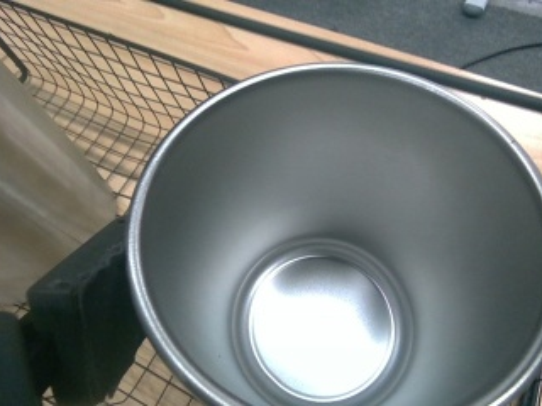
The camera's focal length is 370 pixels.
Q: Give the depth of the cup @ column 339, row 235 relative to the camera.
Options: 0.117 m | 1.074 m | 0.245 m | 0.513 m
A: 0.117 m
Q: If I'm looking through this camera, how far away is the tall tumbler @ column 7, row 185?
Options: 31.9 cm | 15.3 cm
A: 15.3 cm
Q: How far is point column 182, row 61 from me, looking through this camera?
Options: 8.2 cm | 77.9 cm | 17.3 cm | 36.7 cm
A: 17.3 cm
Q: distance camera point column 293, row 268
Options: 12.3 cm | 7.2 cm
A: 12.3 cm
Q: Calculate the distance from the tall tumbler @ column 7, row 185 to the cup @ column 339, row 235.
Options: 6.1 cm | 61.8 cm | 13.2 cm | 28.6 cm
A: 13.2 cm
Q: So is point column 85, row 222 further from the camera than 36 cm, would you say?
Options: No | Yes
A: No
